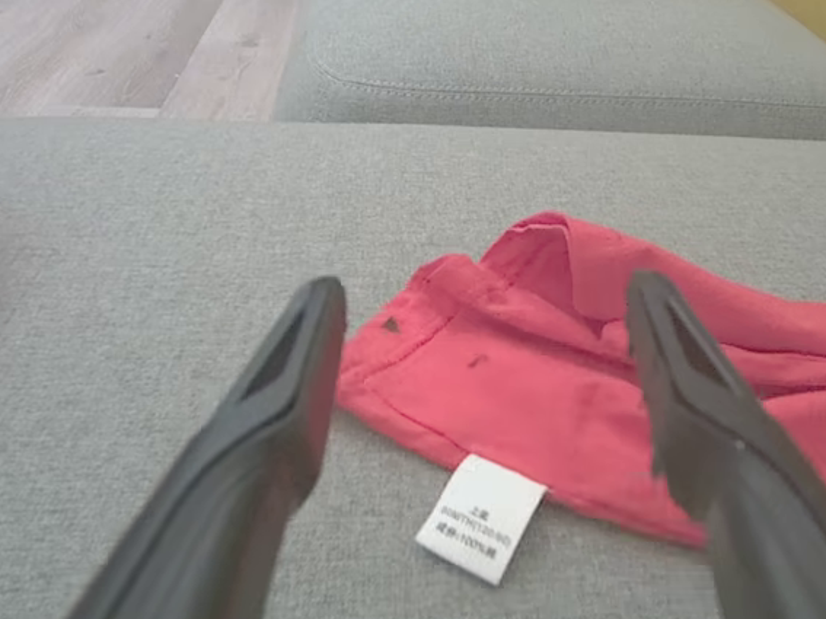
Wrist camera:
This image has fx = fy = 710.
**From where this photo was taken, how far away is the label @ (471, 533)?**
0.195 m

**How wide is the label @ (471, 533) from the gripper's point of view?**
0.025 m

